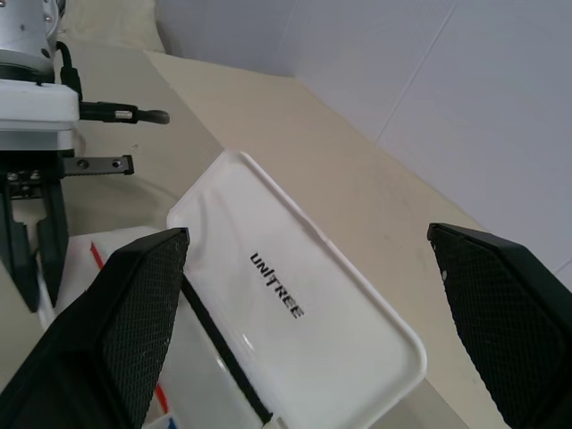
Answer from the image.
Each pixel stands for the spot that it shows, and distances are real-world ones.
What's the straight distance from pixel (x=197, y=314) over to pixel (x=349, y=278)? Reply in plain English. Measured point to point, pixel (x=197, y=314) and pixel (x=349, y=278) are 0.110 m apart.
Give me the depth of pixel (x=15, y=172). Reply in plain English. In camera coordinates, pixel (x=15, y=172) has a depth of 0.192 m.
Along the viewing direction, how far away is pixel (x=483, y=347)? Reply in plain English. The camera's distance to pixel (x=483, y=347) comes out to 0.075 m.
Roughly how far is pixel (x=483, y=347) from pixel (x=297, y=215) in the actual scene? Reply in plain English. The distance of pixel (x=483, y=347) from pixel (x=297, y=215) is about 0.169 m.
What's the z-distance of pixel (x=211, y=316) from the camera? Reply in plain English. The camera depth at pixel (x=211, y=316) is 0.242 m.
